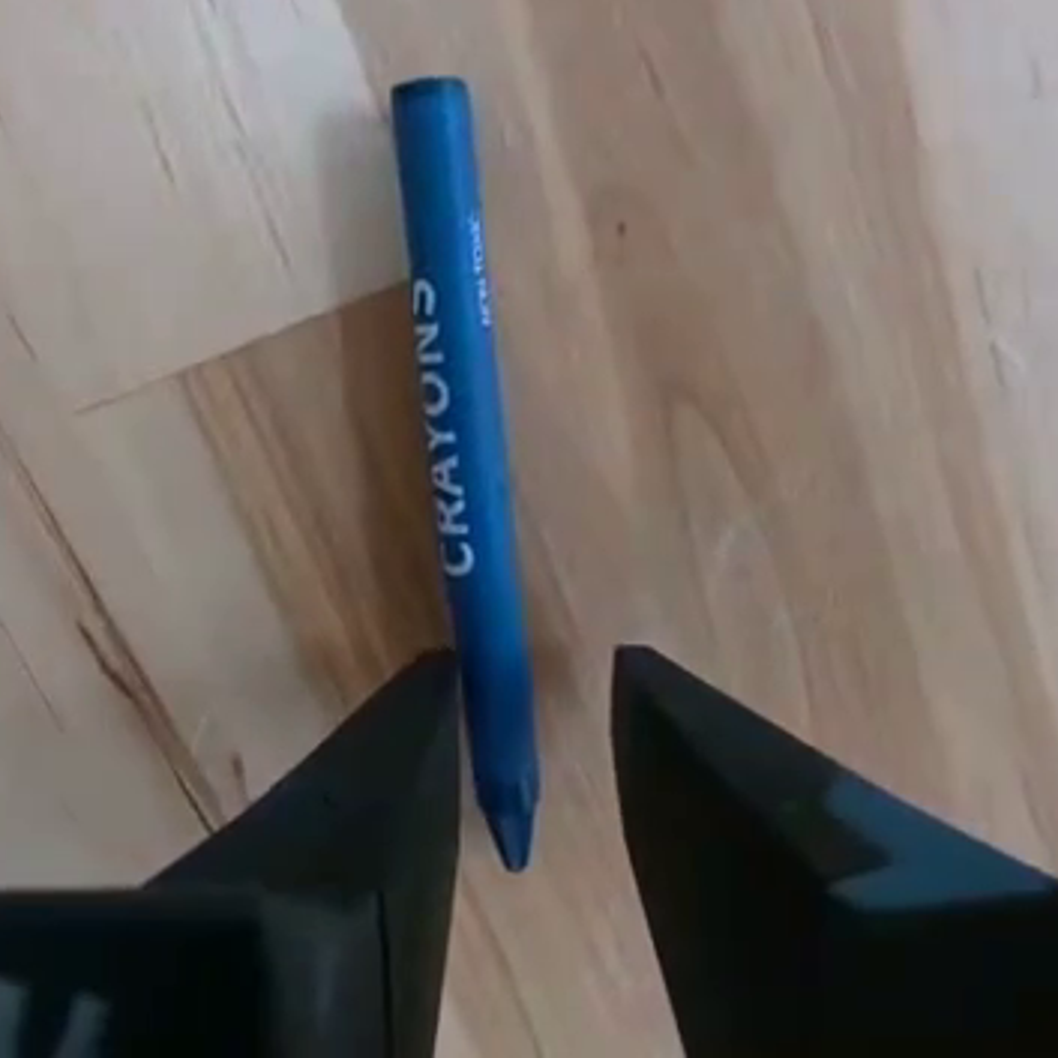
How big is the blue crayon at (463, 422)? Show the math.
Actual size ≈ 8.5 cm
Opposite edges: (428, 80), (511, 870)
Size in pixels = sqrt((511 - 428)^2 + (870 - 80)^2) = 794 px
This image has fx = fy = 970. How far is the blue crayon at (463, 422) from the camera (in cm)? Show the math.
Depth = focal length * actual size / size in pixels = 970 * 8.5 / 794 = 10.4 cm
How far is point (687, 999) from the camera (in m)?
0.082
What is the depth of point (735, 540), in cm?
10.9
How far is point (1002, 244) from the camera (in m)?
0.101
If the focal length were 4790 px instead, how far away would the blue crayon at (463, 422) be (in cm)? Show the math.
Depth = focal length * actual size / size in pixels = 4790 * 8.5 / 794 = 51.3 cm
